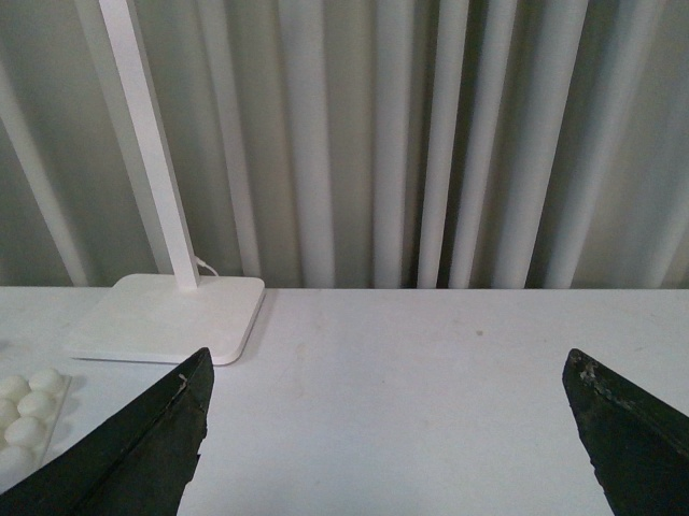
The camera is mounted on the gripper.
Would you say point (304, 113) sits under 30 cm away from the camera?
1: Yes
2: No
2
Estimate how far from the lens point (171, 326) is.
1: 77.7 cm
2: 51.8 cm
2
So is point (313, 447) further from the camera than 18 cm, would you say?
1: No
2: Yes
2
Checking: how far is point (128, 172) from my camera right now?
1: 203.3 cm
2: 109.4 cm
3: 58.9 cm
3
